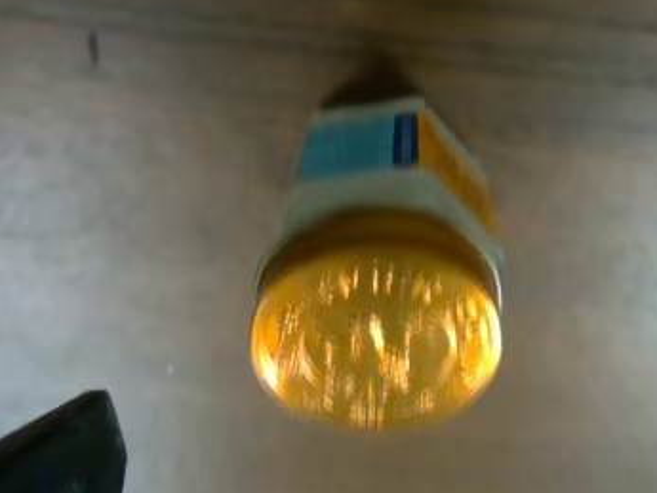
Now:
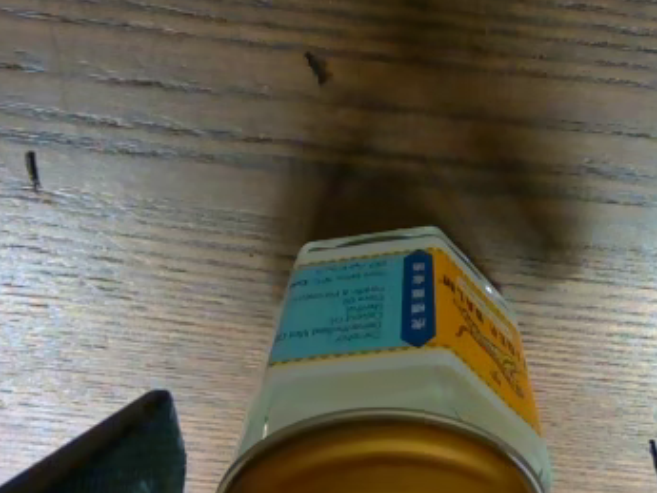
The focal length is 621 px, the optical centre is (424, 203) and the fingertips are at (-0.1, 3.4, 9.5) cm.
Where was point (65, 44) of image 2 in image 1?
out of view
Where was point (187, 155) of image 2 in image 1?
[219, 37]
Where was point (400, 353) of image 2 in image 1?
[389, 172]
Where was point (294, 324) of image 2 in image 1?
[311, 159]
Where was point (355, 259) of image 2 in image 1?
[356, 118]
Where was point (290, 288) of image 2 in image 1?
[306, 140]
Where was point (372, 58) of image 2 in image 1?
out of view
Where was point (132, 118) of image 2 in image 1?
[174, 7]
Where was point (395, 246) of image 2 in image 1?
[388, 109]
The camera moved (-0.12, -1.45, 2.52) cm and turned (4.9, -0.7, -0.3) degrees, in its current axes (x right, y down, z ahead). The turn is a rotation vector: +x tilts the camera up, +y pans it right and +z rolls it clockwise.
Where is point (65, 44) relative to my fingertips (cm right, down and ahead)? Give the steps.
Match in image 1: out of view, so can't triangulate
Estimated depth ≈ 8.9 cm
Right of the camera = (x - centre x) · depth / focal length = (65 - 424) · 8.9 / 621 = -5.1 cm
Down from the camera = (y - centre y) · depth / focal length = (44 - 203) · 8.9 / 621 = -2.3 cm
Offset = (right, down, depth) - fingertips = (-5.1, -2.3, 8.9) - (-0.1, 3.4, 9.5) = (-5.0, -5.7, -0.6) cm
Would the fingertips close on that exact spot? no
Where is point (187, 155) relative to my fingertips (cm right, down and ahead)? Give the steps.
Match in image 1: (219, 37)
Lens distortion: small
With the camera's turn undone = (219, 37) rotated by (-4.9, 0.7, 0.3) degrees = (232, 92)
Disparity in y = 92 - 155 = -63 px
Pixels from centre = 92 - 203 = -111 px
Depth = (focal length · move down - pixels from centre · move ahead) / disparity = (621 · (-1.45) - (-111) · 2.52) / (-63) = (-900.45 - (-279.72)) / (-63) = -620.73 / (-63) = 9.9 cm
Right of the camera = (x - centre x) · depth / focal length = (187 - 424) · 9.9 / 621 = -3.8 cm
Down from the camera = (y - centre y) · depth / focal length = (155 - 203) · 9.9 / 621 = -0.8 cm
Offset = (right, down, depth) - fingertips = (-3.8, -0.8, 9.9) - (-0.1, 3.4, 9.5) = (-3.7, -4.2, 0.4) cm
Would the fingertips close on that exact spot? no
